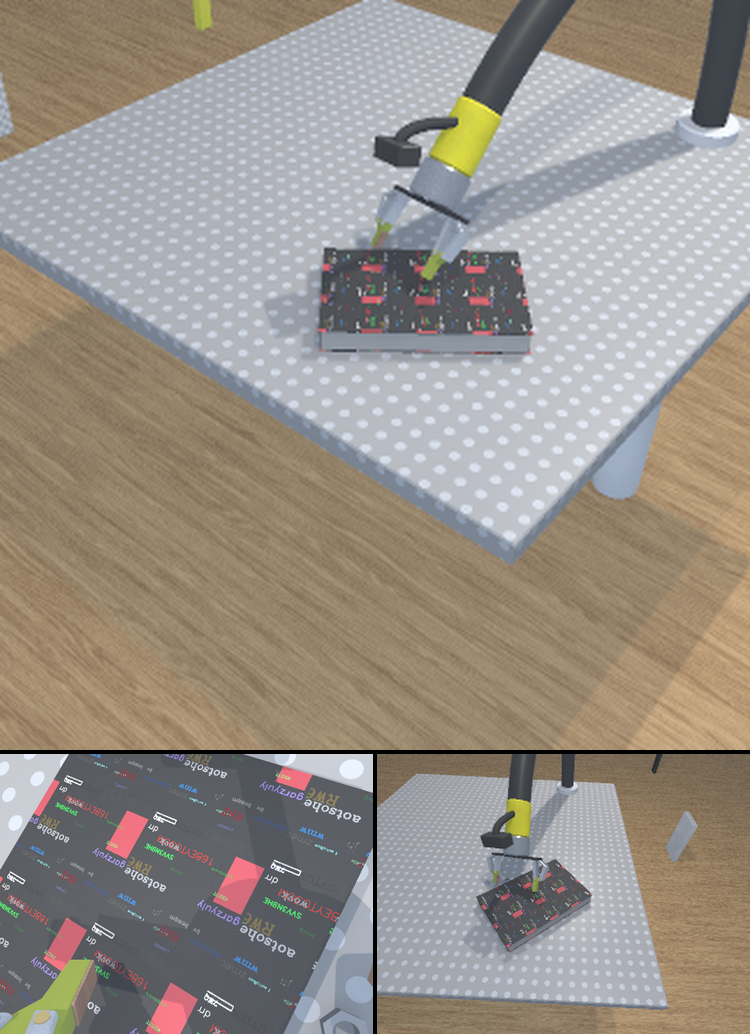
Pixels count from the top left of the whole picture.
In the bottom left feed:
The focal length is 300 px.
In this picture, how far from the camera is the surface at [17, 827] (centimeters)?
roughly 19.8 cm

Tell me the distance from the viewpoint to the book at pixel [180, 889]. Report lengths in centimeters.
roughly 13.0 cm

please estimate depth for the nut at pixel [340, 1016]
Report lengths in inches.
roughly 4.8 in

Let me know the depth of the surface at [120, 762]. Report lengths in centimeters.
roughly 15.4 cm

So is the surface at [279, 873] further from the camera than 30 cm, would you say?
no

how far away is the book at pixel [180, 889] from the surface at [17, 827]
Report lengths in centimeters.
roughly 13.6 cm

